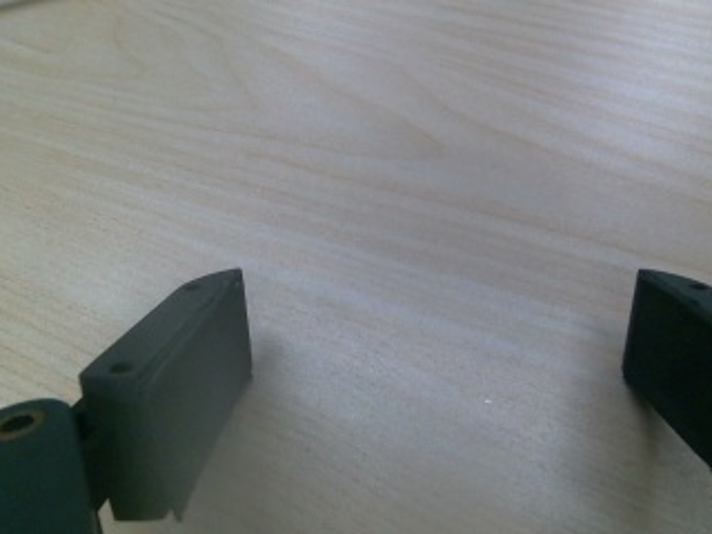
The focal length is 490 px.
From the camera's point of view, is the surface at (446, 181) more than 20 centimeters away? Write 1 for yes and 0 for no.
0
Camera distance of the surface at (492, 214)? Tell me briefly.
The depth is 11.9 centimeters.
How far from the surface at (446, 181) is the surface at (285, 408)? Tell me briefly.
Approximately 6.8 centimeters.
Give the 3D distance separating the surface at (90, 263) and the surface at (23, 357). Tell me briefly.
Around 2.4 centimeters, point to point.
